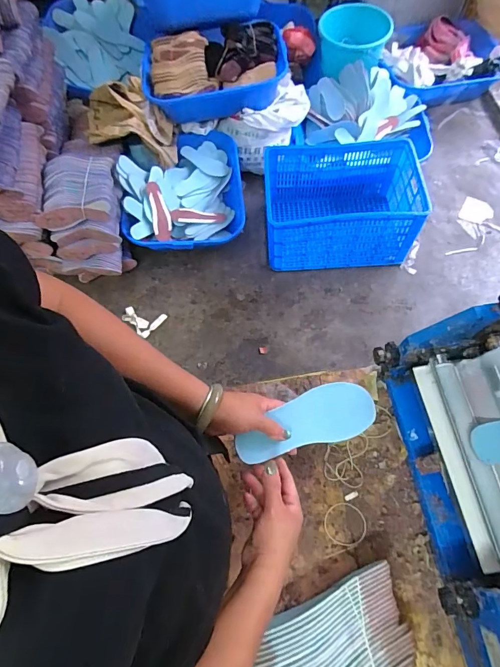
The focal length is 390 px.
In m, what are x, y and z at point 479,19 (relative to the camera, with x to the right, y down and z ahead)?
(1.216, -1.662, 2.052)

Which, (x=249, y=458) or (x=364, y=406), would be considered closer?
(x=249, y=458)

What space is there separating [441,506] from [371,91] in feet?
6.158

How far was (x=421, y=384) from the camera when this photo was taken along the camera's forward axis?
657 mm

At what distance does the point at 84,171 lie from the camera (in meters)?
1.478

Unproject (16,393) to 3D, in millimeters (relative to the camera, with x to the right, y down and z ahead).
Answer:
(-118, 30, 195)

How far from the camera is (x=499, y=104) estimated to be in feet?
6.323

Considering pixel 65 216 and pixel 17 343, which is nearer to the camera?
pixel 17 343

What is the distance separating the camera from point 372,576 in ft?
1.850

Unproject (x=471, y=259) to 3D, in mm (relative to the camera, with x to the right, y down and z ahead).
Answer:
(948, -316, 1653)

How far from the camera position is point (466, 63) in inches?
74.67

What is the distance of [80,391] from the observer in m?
0.217

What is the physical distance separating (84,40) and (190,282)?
1.281m

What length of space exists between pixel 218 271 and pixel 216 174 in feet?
1.469

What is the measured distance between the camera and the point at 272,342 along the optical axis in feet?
5.019

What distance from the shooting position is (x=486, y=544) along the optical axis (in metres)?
0.543

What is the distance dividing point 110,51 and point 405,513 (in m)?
2.247

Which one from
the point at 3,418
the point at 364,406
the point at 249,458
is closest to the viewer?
the point at 3,418

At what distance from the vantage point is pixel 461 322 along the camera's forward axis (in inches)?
21.61

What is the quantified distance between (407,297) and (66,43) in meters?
1.930

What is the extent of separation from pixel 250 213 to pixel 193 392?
1.419 meters

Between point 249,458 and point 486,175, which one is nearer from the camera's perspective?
point 249,458

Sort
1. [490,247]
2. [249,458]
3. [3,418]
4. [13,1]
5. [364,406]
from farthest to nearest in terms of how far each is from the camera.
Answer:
[490,247], [13,1], [364,406], [249,458], [3,418]
